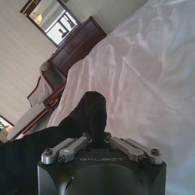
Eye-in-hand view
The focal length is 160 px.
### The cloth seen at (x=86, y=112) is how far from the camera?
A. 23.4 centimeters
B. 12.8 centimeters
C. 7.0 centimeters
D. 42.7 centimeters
A

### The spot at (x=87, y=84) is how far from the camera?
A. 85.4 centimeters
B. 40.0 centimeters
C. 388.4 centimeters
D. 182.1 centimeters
A

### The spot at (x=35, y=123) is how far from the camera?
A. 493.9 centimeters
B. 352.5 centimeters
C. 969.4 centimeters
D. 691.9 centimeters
B

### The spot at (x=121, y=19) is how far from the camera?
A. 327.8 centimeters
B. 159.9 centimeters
A

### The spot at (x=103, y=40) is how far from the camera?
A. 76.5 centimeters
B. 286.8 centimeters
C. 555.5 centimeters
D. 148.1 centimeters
D

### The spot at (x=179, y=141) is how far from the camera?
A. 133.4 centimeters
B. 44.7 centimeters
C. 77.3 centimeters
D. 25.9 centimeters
D

